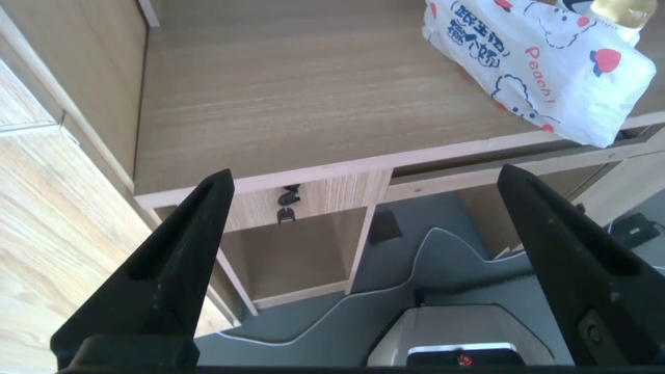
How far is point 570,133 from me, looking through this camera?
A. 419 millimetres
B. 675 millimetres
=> A.
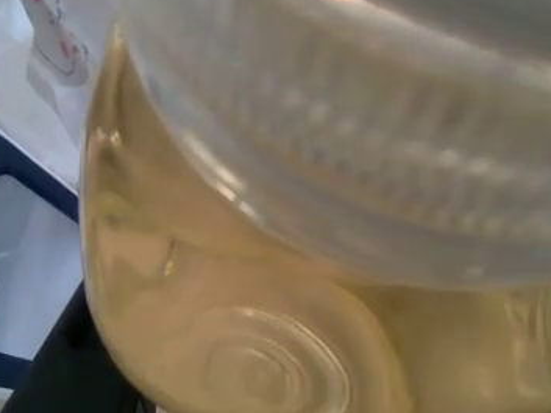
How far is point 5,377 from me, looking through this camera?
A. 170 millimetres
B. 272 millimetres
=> A.
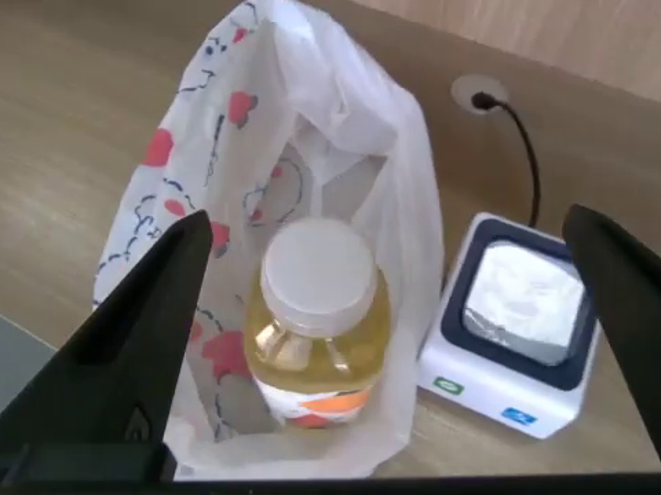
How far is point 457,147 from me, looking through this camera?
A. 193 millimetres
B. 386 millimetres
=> B.
